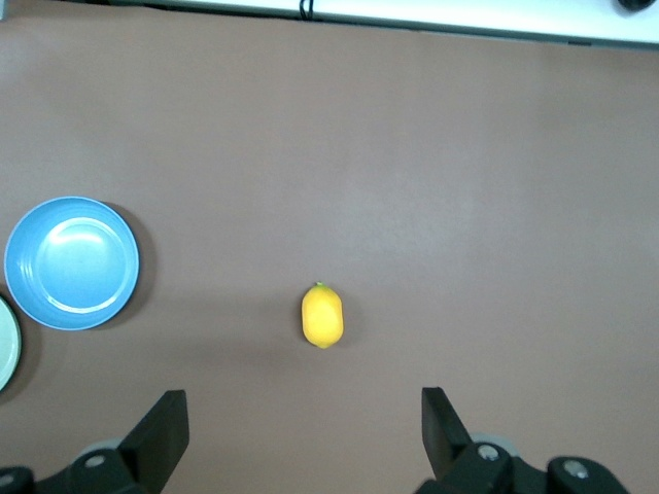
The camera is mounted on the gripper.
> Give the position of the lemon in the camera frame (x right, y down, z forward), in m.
(-0.014, 0.075, 0.548)
